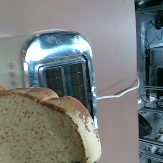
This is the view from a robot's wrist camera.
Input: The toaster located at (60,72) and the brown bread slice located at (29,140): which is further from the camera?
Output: the toaster
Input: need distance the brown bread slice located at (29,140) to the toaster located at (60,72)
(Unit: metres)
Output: 0.176 m
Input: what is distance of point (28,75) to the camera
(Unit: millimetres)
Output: 295 mm
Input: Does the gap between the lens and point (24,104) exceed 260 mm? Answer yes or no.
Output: no
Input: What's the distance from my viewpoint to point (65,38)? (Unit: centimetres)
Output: 34.2 cm
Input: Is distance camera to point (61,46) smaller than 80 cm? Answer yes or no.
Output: yes
